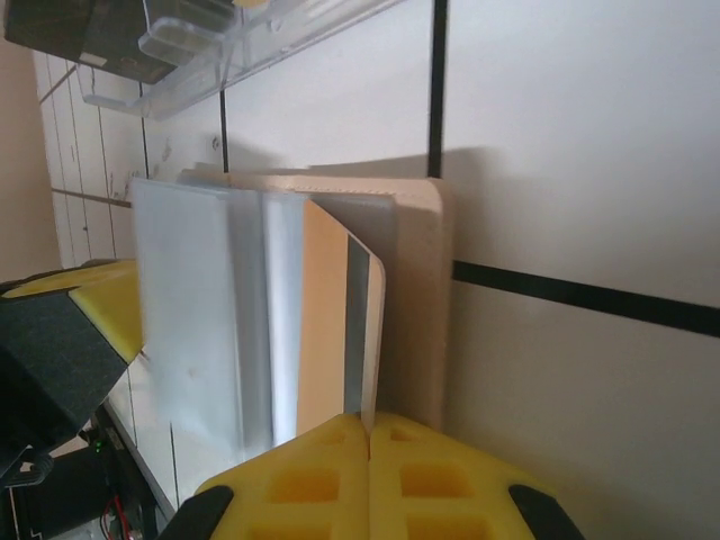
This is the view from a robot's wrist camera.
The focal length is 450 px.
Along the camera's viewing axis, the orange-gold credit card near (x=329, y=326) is 106 mm out.
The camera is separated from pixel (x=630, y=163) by 63 mm.
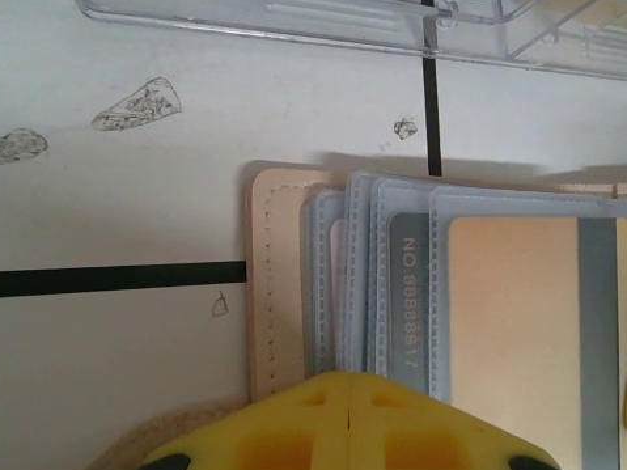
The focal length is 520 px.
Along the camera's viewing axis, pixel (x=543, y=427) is 111 mm out.
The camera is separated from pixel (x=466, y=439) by 69 mm.
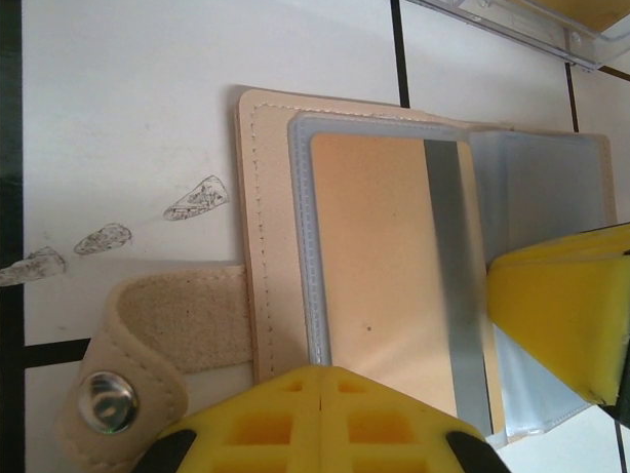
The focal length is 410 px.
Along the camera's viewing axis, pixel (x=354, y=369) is 97 mm out.
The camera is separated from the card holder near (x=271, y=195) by 97 mm.
